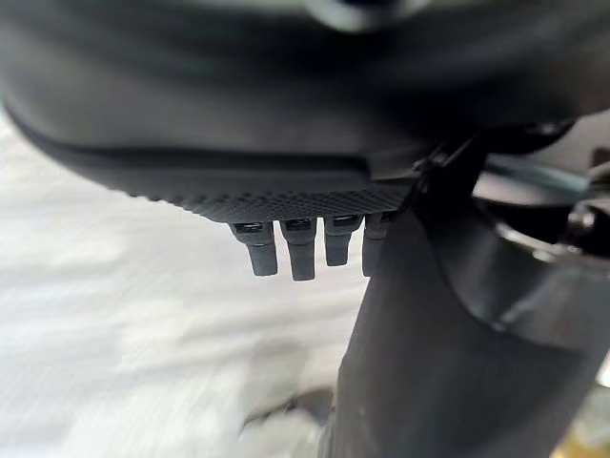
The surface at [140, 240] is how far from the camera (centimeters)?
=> 55.5 cm.
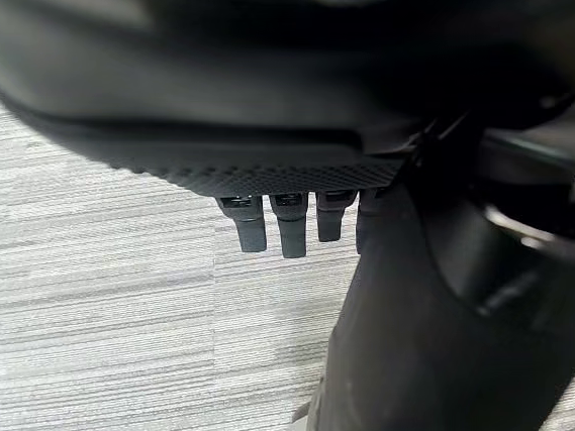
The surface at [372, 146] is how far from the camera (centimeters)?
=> 6.4 cm.
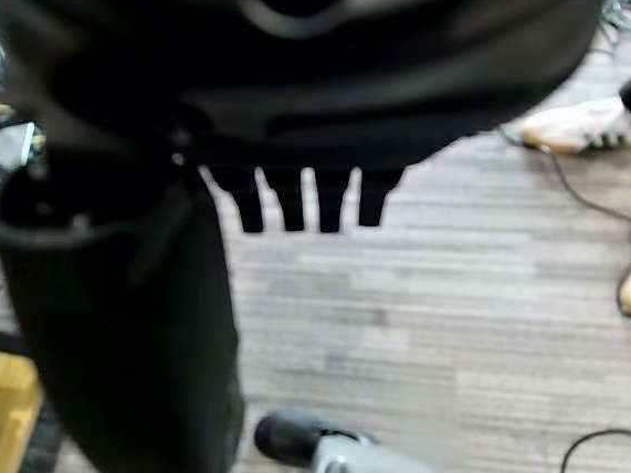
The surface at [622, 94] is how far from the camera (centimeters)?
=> 66.0 cm.
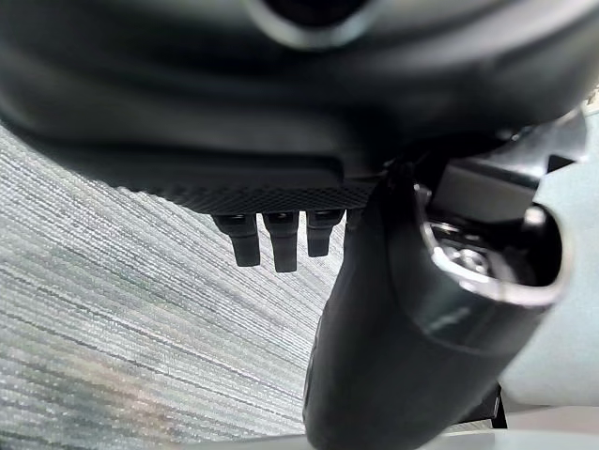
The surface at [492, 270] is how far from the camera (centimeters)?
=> 5.6 cm.
